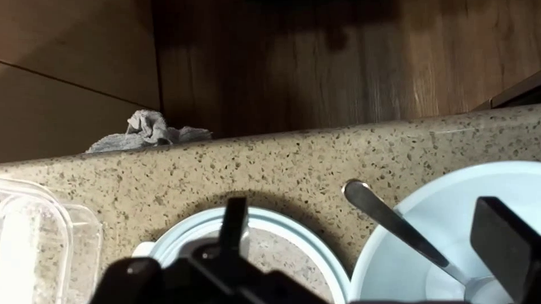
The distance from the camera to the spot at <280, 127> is 1.22 metres.
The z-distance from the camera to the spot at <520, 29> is 1.10 metres.
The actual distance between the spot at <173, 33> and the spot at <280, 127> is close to 0.44 metres.
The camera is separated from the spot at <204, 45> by 1.29 metres.
